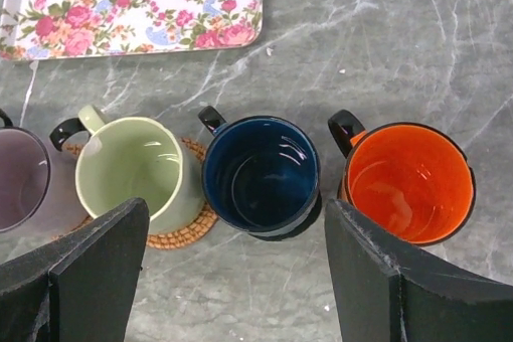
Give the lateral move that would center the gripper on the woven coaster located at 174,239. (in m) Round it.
It comes to 0.07 meters to the left.

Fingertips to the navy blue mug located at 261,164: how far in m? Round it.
Looks like 0.26 meters.

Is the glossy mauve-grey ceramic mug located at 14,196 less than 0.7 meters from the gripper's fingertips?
yes

